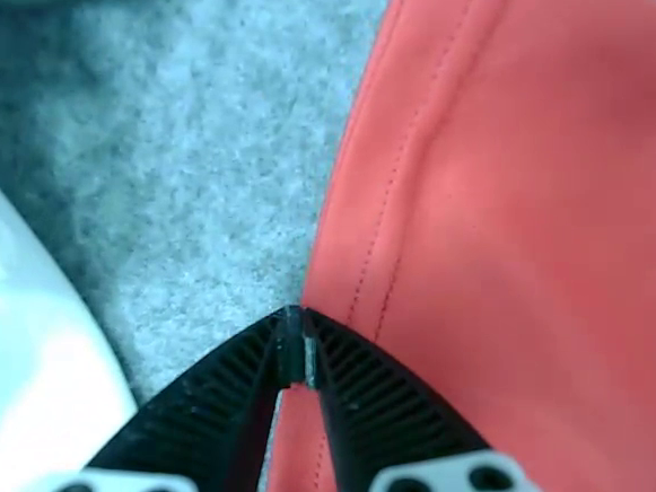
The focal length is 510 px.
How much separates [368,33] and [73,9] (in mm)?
62

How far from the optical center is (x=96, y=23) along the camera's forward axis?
4.23 inches

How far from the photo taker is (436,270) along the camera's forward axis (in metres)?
0.119

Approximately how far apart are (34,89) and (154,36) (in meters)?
0.029

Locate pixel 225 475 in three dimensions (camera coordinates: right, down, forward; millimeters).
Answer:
(-16, 35, 79)

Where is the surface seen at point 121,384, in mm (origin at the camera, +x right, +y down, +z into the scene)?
(-50, 34, 126)

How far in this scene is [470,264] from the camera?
0.119m

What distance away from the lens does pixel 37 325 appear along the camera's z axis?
11.6 centimetres

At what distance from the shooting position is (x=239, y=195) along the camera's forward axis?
0.118 meters

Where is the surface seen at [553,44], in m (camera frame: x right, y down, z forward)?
(0.047, -0.042, 0.106)

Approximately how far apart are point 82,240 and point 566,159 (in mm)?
111

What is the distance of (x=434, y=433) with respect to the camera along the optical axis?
0.284ft

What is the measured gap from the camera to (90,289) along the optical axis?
12.3 centimetres

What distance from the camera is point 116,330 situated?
0.126m

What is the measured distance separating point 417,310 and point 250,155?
0.053 m

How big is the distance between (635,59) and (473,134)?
1.41 inches

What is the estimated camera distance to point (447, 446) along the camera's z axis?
0.275 feet

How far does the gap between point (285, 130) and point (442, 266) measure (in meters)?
0.047
